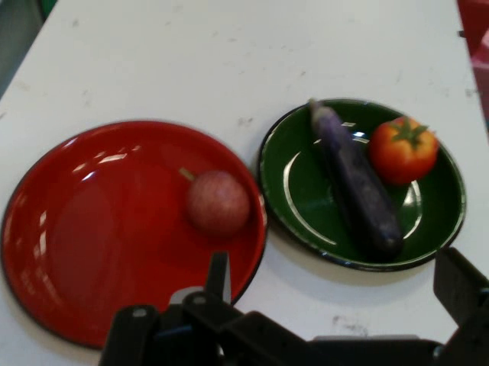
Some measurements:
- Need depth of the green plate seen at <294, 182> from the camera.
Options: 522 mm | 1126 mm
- 522 mm
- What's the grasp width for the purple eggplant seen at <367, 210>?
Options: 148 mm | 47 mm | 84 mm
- 47 mm
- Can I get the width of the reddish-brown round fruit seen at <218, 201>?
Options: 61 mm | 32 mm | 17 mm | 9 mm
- 61 mm
